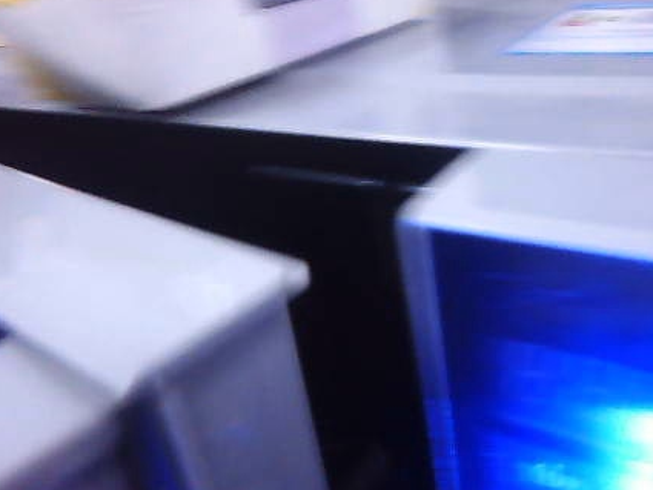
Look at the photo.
which is nearer, the spot at pixel [112, 458] or the spot at pixel [466, 378] -> the spot at pixel [112, 458]
What's the camera depth reading for the spot at pixel [461, 17]? -> 25.5 centimetres
Estimate the distance from the camera to the spot at pixel [76, 114]. -> 20.2 centimetres
which one closer to camera, the spot at pixel [523, 140] or the spot at pixel [102, 22]? -> the spot at pixel [523, 140]
Estimate the distance from the camera to the spot at pixel [245, 215]. -> 18.3 centimetres
